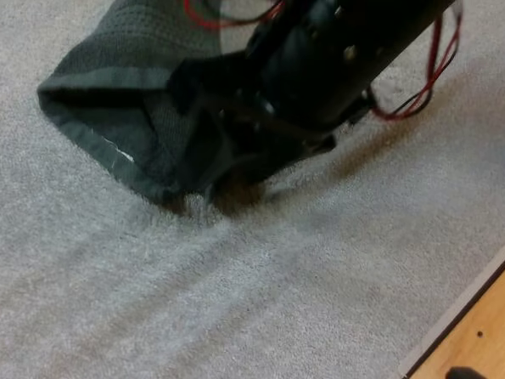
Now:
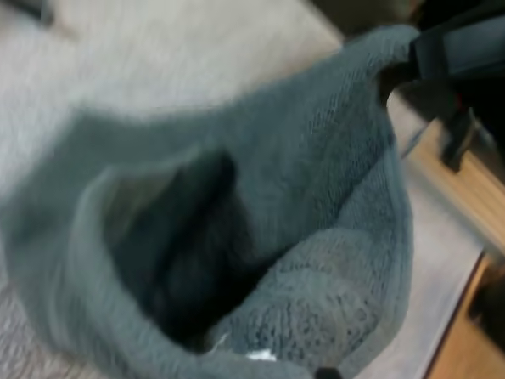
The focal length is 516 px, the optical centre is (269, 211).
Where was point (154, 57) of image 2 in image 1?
out of view
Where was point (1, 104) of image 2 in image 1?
out of view
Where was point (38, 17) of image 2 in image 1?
out of view
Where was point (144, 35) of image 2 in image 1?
out of view
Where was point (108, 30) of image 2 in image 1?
out of view
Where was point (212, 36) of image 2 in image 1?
out of view
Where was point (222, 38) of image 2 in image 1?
out of view
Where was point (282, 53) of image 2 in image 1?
out of view
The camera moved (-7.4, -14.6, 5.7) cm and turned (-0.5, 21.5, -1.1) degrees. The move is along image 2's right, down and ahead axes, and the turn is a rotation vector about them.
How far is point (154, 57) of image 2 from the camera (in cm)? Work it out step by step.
Match in image 1: out of view, so can't triangulate
Depth ≈ 36.7 cm
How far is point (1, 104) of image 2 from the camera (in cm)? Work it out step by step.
Match in image 1: out of view, so can't triangulate
Depth ≈ 30.6 cm
